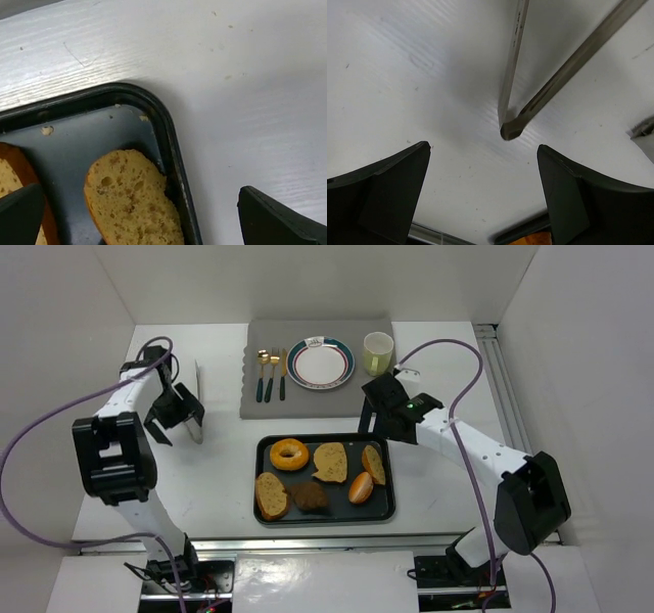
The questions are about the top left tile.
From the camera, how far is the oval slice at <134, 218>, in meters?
0.226 meters.

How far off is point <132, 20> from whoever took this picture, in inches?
9.3 inches.

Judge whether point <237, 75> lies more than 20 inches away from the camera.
No.

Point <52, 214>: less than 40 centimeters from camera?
Yes.

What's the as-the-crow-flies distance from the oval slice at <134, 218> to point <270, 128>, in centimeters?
11.5 centimeters.

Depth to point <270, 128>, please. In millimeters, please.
245 millimeters.

